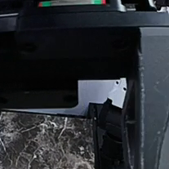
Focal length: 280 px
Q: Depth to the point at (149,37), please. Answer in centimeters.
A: 10.9 cm
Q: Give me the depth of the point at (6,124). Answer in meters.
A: 0.666 m
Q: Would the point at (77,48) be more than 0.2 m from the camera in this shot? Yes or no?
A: No
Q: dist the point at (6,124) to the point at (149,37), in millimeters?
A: 608 mm
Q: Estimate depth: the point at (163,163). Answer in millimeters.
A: 609 mm
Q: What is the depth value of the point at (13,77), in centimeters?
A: 14.7 cm
